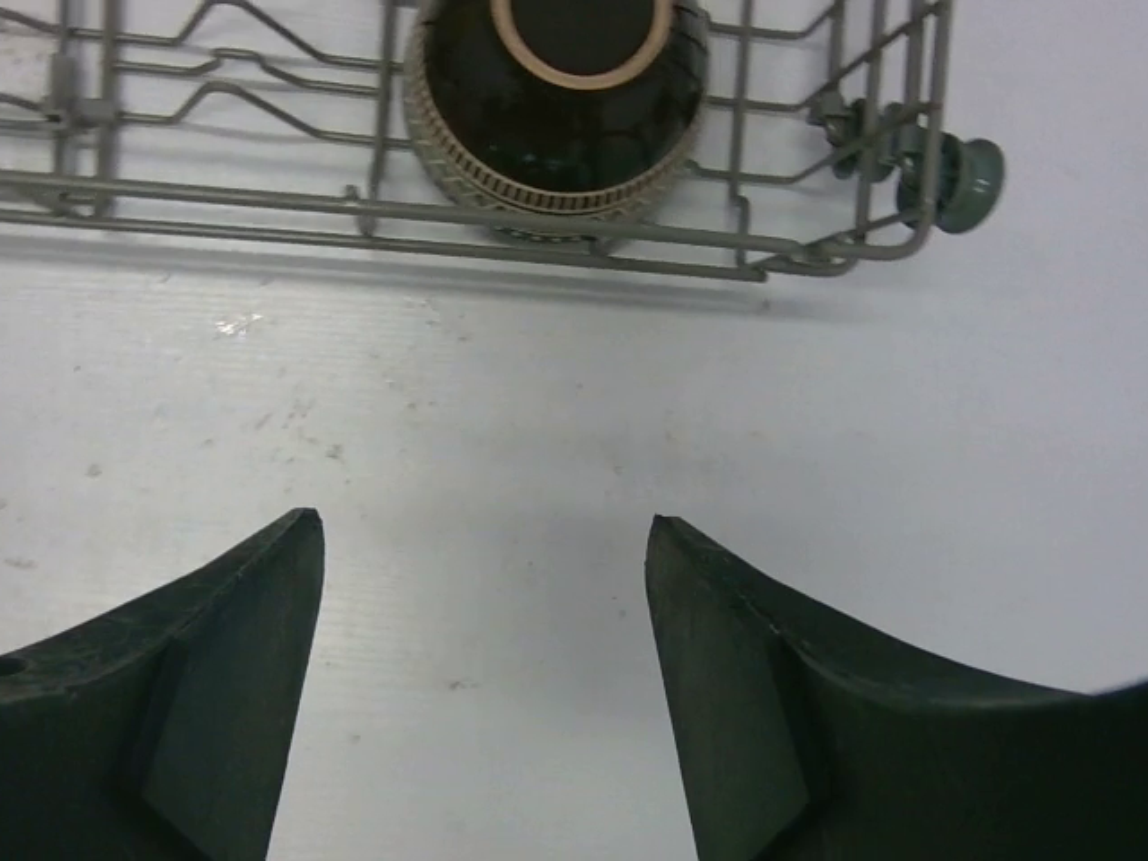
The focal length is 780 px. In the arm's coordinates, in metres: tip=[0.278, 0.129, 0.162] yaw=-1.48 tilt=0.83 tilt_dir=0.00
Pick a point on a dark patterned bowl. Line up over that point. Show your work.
Dark patterned bowl: at (553, 85)
Spot straight below the gripper: (448, 455)
Error right in the picture ≈ 0.028 m
Error up in the picture ≈ 0.118 m
Picture right, in the arm's axes = (cos(yaw), sin(yaw)) = (cos(-1.48), sin(-1.48)) = (0.091, -0.996)
Picture up, in the arm's axes = (-sin(yaw), cos(yaw)) = (0.996, 0.091)
Move = error right × picture right + error up × picture up = 0.028 × (0.091, -0.996) + 0.118 × (0.996, 0.091) = (0.120, -0.017) m
Goal = tip + move = (0.278, 0.129) + (0.120, -0.017) = (0.398, 0.112) m
Distance to move = √(0.120² + (-0.017)²) = 0.121 m
Lined up before moving (within 0.02 m)? 0.121 ≥ 0.02, so no
